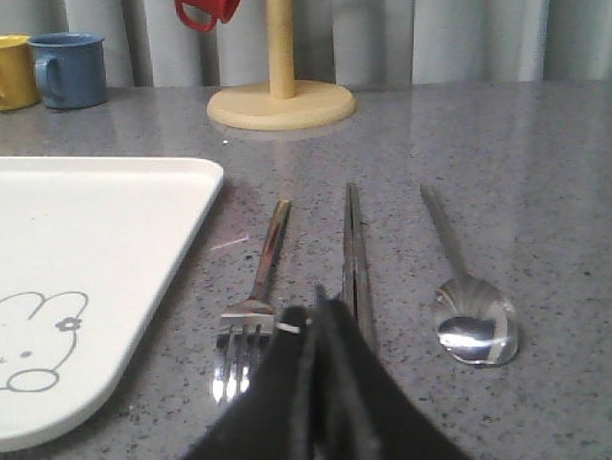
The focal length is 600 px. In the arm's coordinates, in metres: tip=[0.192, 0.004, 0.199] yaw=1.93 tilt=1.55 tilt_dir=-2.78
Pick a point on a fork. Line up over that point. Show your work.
Fork: pixel (249, 318)
Where the gripper would land: below the picture
Gap right in the picture: about -0.037 m
Gap up in the picture: about 0.138 m
Picture right, in the arm's axes = (cos(yaw), sin(yaw)) = (cos(1.93), sin(1.93)) = (-0.352, 0.936)
Picture up, in the arm's axes = (-sin(yaw), cos(yaw)) = (-0.936, -0.352)
Move = gap right * picture right + gap up * picture up = -0.037 * (-0.352, 0.936) + 0.138 * (-0.936, -0.352) = (-0.116, -0.083) m
Target = tip + move = (0.192, 0.004) + (-0.116, -0.083) = (0.076, -0.079) m
Distance to move = sqrt((-0.116)^2 + (-0.083)^2) = 0.143 m
Already lined up (within 0.02 m)? 0.143 >= 0.02, so no
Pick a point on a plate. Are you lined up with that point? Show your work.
Plate: pixel (48, 257)
Where the gripper would land: below the picture
Gap right in the picture: about -0.156 m
Gap up in the picture: about 0.204 m
Picture right, in the arm's axes = (cos(yaw), sin(yaw)) = (cos(1.93), sin(1.93)) = (-0.352, 0.936)
Picture up, in the arm's axes = (-sin(yaw), cos(yaw)) = (-0.936, -0.352)
Move = gap right * picture right + gap up * picture up = -0.156 * (-0.352, 0.936) + 0.204 * (-0.936, -0.352) = (-0.136, -0.218) m
Target = tip + move = (0.192, 0.004) + (-0.136, -0.218) = (0.056, -0.214) m
Distance to move = sqrt((-0.136)^2 + (-0.218)^2) = 0.257 m
Lined up (within 0.02 m)? 0.257 >= 0.02, so no
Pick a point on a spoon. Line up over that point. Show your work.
Spoon: pixel (478, 331)
Where the gripper would land: below the picture
Gap right in the picture: about 0.065 m
Gap up in the picture: about 0.130 m
Picture right, in the arm's axes = (cos(yaw), sin(yaw)) = (cos(1.93), sin(1.93)) = (-0.352, 0.936)
Picture up, in the arm's axes = (-sin(yaw), cos(yaw)) = (-0.936, -0.352)
Move = gap right * picture right + gap up * picture up = 0.065 * (-0.352, 0.936) + 0.130 * (-0.936, -0.352) = (-0.145, 0.015) m
Target = tip + move = (0.192, 0.004) + (-0.145, 0.015) = (0.047, 0.019) m
Distance to move = sqrt((-0.145)^2 + 0.015^2) = 0.146 m
Already lined up (within 0.02 m)? 0.146 >= 0.02, so no
